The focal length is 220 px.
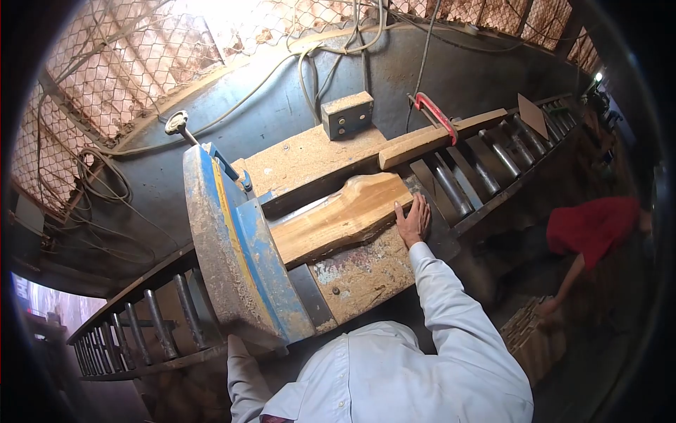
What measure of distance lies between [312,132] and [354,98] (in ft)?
0.72

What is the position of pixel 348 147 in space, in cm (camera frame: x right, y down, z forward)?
(4.4, -25.2, 77.6)

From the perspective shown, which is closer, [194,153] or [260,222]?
[194,153]

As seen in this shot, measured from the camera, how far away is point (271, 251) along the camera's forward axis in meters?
0.50

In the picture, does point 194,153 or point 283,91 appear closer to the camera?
point 194,153

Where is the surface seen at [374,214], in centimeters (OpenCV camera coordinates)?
(11.5, -0.3, 64.7)

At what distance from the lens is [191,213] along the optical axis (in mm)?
352

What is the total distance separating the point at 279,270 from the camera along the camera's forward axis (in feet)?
1.58

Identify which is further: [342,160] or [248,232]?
[342,160]

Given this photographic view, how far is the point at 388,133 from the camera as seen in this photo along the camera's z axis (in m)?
1.53

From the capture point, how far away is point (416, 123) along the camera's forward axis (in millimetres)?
1697

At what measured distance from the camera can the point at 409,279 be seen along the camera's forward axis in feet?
2.05

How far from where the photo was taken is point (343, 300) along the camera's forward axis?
609mm

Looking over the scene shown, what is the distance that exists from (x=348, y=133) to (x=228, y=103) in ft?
1.70

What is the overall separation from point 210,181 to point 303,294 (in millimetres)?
404

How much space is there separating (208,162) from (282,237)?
0.30 metres

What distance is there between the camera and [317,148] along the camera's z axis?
0.78m

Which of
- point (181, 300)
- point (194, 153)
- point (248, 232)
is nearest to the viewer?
point (194, 153)

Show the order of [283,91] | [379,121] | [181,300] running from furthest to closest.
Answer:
[379,121] → [283,91] → [181,300]

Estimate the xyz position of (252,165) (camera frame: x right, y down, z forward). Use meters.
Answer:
(-0.321, -0.191, 0.763)

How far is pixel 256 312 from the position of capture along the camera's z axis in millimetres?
353

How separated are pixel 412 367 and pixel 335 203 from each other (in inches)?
19.83

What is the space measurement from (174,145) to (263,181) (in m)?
0.60
